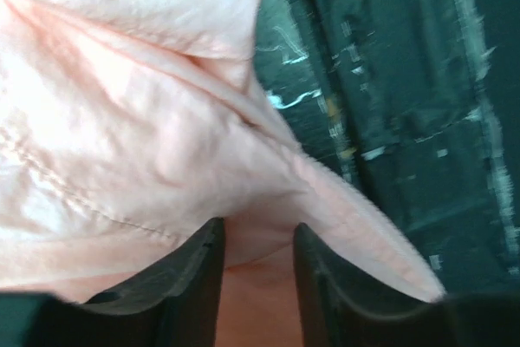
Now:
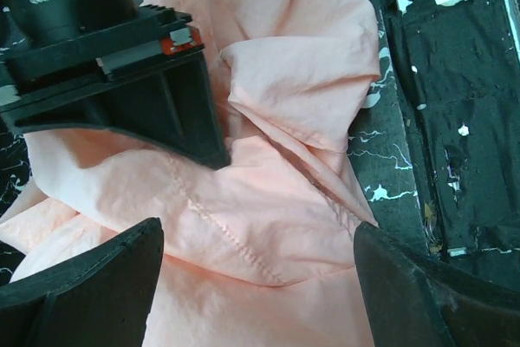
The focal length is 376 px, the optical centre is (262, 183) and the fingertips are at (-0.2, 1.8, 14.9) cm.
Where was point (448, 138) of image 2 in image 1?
[346, 3]
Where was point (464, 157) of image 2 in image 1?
[370, 28]
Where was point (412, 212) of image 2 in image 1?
[317, 119]
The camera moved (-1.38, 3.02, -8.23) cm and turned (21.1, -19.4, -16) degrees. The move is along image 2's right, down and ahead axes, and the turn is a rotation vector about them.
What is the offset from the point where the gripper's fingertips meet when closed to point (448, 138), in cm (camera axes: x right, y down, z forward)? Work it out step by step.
Same point in image 1: (346, 3)
Lens distortion: small
With the camera's turn undone = (346, 3) rotated by (-21.1, 19.4, 16) degrees = (513, 187)
Shift in x = 513 - 448 = 65 px
Pixels from centre = 513 - 262 = 251 px
Depth = (focal length × move right - pixels from centre × move ahead) / shift = (376 × (-1.38) - 251 × (-8.23)) / 65 = (-518.88 - (-2065.73)) / 65 = 1546.85 / 65 = 23.8 cm
Right of the camera = (x - centre x) × depth / focal length = (448 - 262) × 23.8 / 376 = 11.8 cm
Down from the camera = (y - centre y) × depth / focal length = (138 - 183) × 23.8 / 376 = -2.8 cm
From the fingertips = (right, down, depth) - fingertips = (11.8, -2.8, 23.8) - (-0.2, 1.8, 14.9) = (12.0, -4.6, 8.9) cm
Is that point where the fingertips would close? no
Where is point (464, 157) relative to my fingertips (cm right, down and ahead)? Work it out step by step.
Same point in image 1: (370, 28)
Lens distortion: small
With the camera's turn undone = (370, 28) rotated by (-21.1, 19.4, 16) degrees = (541, 218)
Shift in x = 541 - 464 = 77 px
Pixels from centre = 541 - 262 = 279 px
Depth = (focal length × move right - pixels from centre × move ahead) / shift = (376 × (-1.38) - 279 × (-8.23)) / 77 = (-518.88 - (-2296.17)) / 77 = 1777.29 / 77 = 23.1 cm
Right of the camera = (x - centre x) × depth / focal length = (464 - 262) × 23.1 / 376 = 12.4 cm
Down from the camera = (y - centre y) × depth / focal length = (157 - 183) × 23.1 / 376 = -1.6 cm
From the fingertips = (right, down, depth) - fingertips = (12.4, -1.6, 23.1) - (-0.2, 1.8, 14.9) = (12.6, -3.4, 8.2) cm
Is that point where the fingertips would close? no
